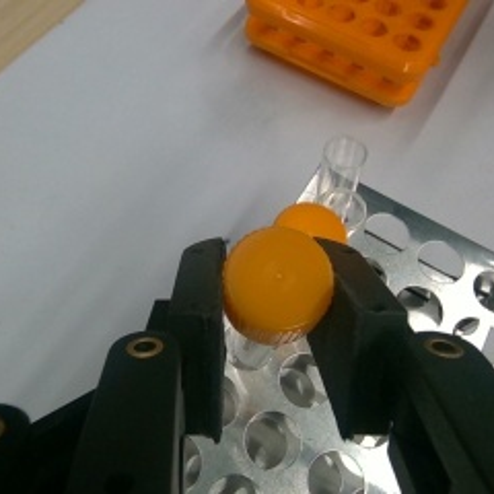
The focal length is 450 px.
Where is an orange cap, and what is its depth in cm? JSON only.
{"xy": [276, 266], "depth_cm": 8.7}
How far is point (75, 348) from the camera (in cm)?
23.2
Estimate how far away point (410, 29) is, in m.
0.272
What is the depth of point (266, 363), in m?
0.157
